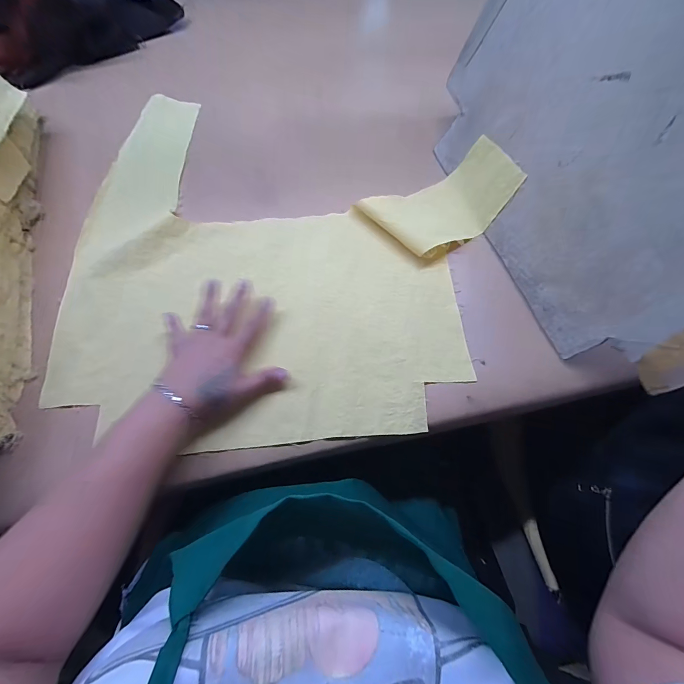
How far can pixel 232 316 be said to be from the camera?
1.160 ft

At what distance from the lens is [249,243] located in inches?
15.82

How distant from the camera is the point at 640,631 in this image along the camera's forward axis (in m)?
0.223

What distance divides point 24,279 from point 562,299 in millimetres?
617

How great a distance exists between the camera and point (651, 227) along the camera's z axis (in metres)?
0.270

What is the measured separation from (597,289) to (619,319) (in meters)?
0.036

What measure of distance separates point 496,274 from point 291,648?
0.405 meters

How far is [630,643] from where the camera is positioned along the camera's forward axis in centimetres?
22.4

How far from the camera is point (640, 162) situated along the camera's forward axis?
0.269 m

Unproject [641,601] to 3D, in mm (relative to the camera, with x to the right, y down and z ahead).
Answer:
(211, 183, 228)

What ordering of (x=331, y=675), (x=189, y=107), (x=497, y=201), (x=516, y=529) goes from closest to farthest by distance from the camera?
(x=331, y=675)
(x=497, y=201)
(x=189, y=107)
(x=516, y=529)

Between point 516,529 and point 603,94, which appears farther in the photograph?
point 516,529

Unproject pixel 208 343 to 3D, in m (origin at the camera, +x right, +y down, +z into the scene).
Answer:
(-0.138, 0.001, 0.333)

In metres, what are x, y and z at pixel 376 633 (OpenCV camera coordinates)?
(0.018, 0.151, 0.167)

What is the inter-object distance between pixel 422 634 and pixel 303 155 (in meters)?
0.565

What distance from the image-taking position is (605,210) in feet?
0.984

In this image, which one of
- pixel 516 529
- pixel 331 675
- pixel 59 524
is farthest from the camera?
pixel 516 529

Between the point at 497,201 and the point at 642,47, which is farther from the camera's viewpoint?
the point at 497,201

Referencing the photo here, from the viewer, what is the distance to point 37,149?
0.443 meters

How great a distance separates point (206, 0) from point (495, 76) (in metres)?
0.551

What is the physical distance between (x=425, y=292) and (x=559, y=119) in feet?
0.698

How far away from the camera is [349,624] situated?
0.168m

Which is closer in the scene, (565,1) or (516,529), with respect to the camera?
(565,1)
